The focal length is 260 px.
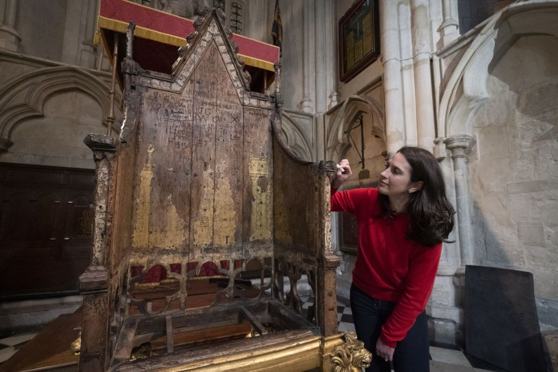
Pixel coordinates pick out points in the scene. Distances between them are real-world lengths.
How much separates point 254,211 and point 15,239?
123 inches

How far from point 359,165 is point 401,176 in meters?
2.93

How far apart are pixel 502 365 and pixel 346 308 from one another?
1.59 meters

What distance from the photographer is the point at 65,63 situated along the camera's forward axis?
319 centimetres

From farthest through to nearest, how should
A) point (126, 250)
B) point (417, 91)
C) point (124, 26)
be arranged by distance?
point (417, 91), point (124, 26), point (126, 250)

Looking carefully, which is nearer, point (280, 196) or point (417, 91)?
point (280, 196)

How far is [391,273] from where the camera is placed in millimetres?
1046

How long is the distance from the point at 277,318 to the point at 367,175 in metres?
2.64

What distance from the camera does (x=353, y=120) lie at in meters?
3.96

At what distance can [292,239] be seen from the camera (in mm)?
1494

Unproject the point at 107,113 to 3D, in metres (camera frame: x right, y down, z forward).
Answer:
(-2.30, -0.98, 3.42)

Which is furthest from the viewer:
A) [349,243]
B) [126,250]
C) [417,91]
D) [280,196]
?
[349,243]

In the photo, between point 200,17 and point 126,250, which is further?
point 200,17

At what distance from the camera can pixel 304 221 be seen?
138cm

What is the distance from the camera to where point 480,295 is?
87.3 inches

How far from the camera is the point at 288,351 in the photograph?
40.9 inches

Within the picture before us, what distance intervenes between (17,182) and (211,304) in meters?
3.00

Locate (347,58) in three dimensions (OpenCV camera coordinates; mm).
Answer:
(1155, -2153, 4320)

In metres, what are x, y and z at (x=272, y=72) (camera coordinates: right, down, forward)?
(-0.06, -1.13, 2.55)

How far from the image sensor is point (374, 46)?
361 cm

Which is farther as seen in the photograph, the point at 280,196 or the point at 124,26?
the point at 124,26

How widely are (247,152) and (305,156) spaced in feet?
9.65

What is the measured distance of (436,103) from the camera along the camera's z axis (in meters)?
2.71
